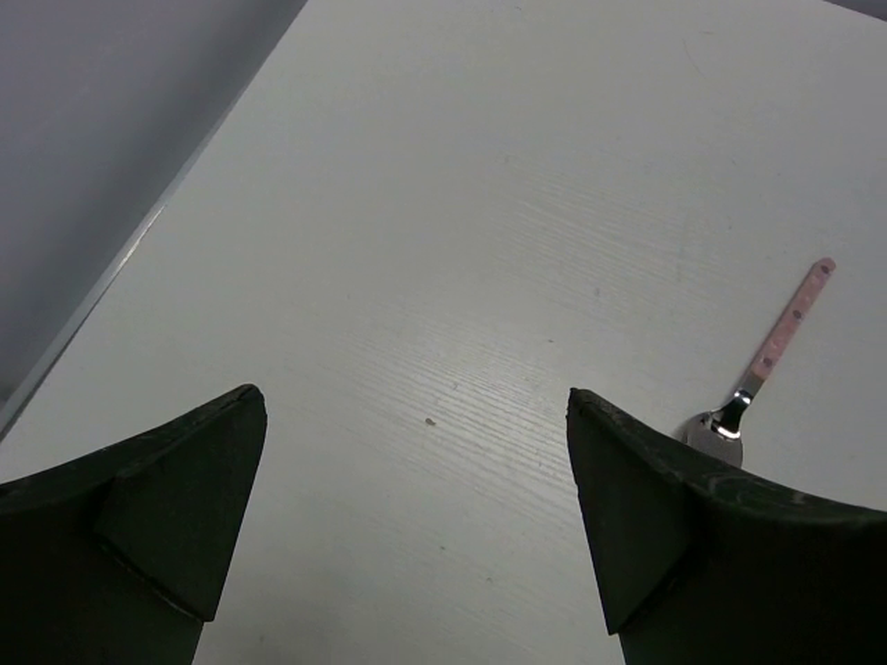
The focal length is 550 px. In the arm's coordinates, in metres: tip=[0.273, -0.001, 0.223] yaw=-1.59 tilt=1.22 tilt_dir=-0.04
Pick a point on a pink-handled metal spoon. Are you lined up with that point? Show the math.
Pink-handled metal spoon: at (713, 430)
Where the gripper would land if it went straight down: (407, 474)
Gap right in the picture ≈ 0.196 m
Gap up in the picture ≈ 0.027 m
Picture right, in the arm's axes = (cos(yaw), sin(yaw)) = (cos(-1.59), sin(-1.59)) = (-0.019, -1.000)
Picture up, in the arm's axes = (-sin(yaw), cos(yaw)) = (1.000, -0.019)
Move = gap right · picture right + gap up · picture up = 0.196 · (-0.019, -1.000) + 0.027 · (1.000, -0.019) = (0.023, -0.197) m
Target = tip + move = (0.273, -0.001) + (0.023, -0.197) = (0.296, -0.198) m
Length of the move = √(0.023² + (-0.197)²) = 0.198 m
Lined up (within 0.02 m)? 0.198 ≥ 0.02, so no
